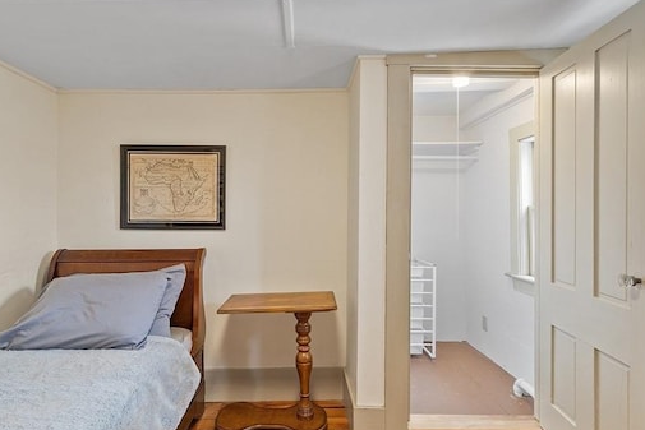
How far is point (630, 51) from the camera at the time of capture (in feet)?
4.88

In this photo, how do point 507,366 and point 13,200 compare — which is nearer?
point 13,200

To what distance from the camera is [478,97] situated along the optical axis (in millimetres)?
3262

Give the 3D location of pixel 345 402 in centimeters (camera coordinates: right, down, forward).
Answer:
(14, 120, 240)

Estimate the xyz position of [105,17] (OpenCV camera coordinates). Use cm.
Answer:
(-95, -86, 163)

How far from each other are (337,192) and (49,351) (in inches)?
72.0

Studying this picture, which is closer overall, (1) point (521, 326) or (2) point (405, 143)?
(2) point (405, 143)

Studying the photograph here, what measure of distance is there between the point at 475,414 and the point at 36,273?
288cm

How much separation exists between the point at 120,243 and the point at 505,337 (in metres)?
2.98

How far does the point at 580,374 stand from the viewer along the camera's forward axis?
1.76 metres

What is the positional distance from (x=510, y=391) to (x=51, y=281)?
3095 mm

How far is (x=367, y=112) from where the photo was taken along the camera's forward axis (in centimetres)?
206

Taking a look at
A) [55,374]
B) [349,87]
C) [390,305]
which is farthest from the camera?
[349,87]

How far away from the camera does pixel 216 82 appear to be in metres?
2.44

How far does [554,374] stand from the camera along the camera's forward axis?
1954mm

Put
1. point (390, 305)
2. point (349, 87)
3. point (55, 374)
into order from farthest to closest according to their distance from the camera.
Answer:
point (349, 87), point (390, 305), point (55, 374)

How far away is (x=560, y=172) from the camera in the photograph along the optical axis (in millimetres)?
1903

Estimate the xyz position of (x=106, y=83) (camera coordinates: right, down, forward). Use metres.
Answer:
(-1.42, -0.86, 2.44)

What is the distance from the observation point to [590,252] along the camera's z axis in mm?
1691

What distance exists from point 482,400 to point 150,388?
81.8 inches

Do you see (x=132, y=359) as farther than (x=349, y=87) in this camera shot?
No

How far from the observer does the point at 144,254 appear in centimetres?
242

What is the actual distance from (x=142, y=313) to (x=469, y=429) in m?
1.86
